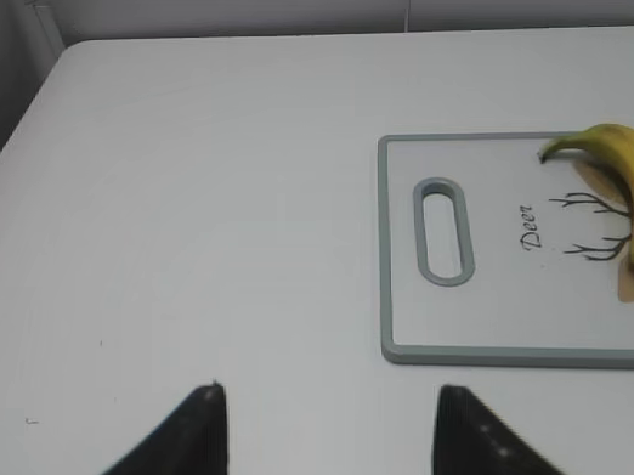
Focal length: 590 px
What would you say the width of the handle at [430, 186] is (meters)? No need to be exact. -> 0.04
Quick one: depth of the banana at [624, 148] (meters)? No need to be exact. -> 0.46
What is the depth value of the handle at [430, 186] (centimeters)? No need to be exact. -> 49
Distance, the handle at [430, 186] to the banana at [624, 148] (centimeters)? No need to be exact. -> 15
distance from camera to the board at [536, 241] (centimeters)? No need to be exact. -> 45
